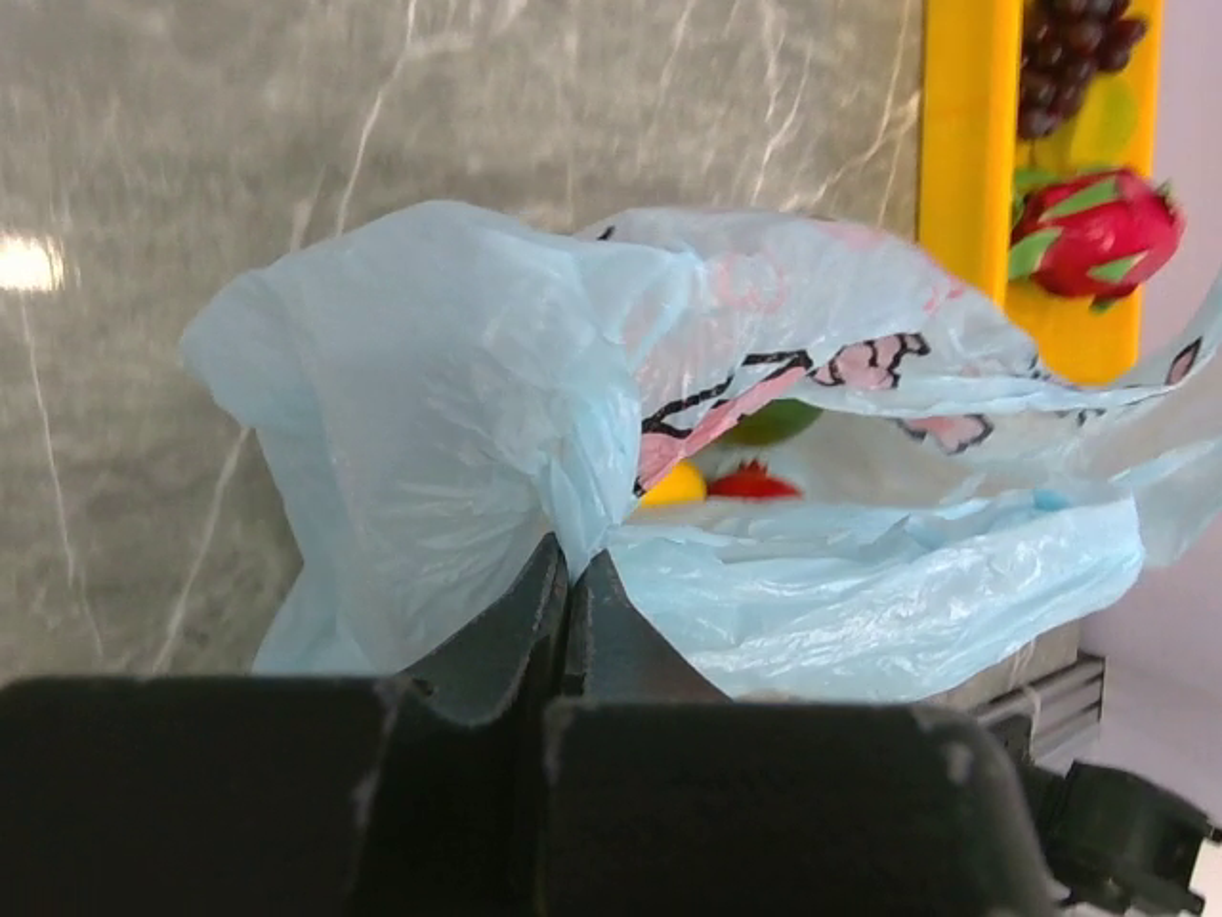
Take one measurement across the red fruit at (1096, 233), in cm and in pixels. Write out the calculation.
Real span ≈ 8.4 cm
Endpoints: (1096, 172), (1096, 297)
Span in the image = 297 - 172 = 125 px
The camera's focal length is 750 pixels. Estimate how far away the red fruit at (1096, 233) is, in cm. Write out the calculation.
Distance = focal length · real span / span in the image = 750 · 8.4 / 125 = 50.4 cm
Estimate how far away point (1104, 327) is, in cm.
59.6
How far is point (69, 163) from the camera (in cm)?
21.6
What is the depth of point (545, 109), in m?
0.312
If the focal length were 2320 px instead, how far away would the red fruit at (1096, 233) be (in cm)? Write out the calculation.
Distance = focal length · real span / span in the image = 2320 · 8.4 / 125 = 155.9 cm
